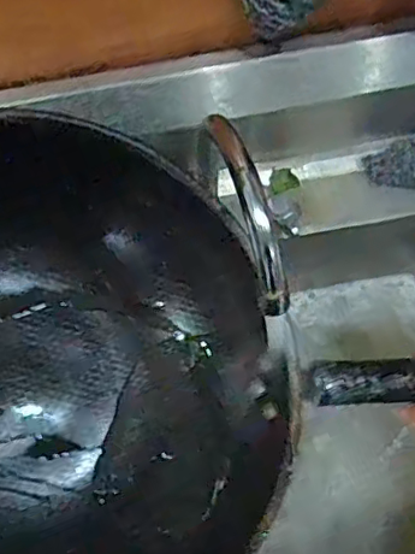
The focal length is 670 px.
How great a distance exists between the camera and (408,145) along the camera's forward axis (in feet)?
2.207

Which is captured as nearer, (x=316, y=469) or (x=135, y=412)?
(x=135, y=412)

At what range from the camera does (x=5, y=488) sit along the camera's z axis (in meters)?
0.470

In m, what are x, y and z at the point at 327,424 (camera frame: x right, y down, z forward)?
(0.136, 0.169, 0.740)

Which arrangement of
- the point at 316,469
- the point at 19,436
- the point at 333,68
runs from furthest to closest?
the point at 316,469 > the point at 333,68 > the point at 19,436

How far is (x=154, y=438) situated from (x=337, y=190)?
0.316 metres

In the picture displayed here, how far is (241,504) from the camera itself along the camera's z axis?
0.505 meters

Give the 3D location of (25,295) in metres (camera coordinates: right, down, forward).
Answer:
(-0.135, 0.016, 0.505)

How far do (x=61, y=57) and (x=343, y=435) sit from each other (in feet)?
1.548

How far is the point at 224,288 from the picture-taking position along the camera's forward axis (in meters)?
0.526

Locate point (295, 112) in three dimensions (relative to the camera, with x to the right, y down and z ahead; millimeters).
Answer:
(84, -151, 670)

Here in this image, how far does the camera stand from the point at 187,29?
57.3 centimetres

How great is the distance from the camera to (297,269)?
82.6 cm

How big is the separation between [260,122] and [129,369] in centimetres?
29.2

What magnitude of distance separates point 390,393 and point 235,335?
126mm

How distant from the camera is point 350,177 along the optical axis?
68.1 cm

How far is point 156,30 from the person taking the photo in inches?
22.48

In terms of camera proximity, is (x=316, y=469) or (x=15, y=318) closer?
(x=15, y=318)

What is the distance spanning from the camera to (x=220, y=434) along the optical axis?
0.517 metres

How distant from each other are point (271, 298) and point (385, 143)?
11.83 inches

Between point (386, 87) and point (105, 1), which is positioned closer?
point (105, 1)

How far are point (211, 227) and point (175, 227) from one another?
0.028 meters

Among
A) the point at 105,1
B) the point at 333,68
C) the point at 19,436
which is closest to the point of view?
the point at 19,436
